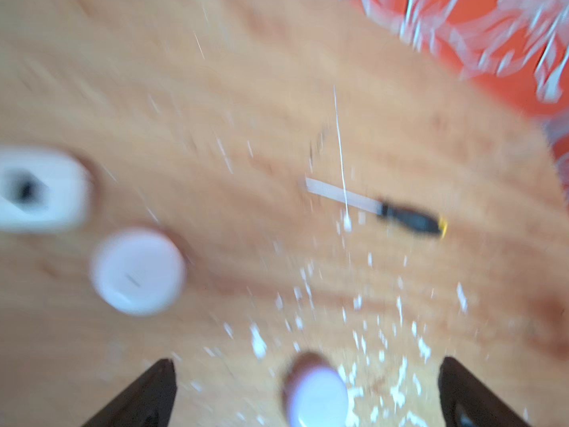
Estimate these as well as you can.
[request] How do I reposition the tool tip sideways and up or down so it's aimed at the white charging case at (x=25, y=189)? Give it in mm. No need to be exact.
[reply] left 161 mm, up 32 mm
[request] By how much should the gripper move forward to bring its tips level with the white charging case? Give it in mm. No need to be exact.
[reply] 88 mm
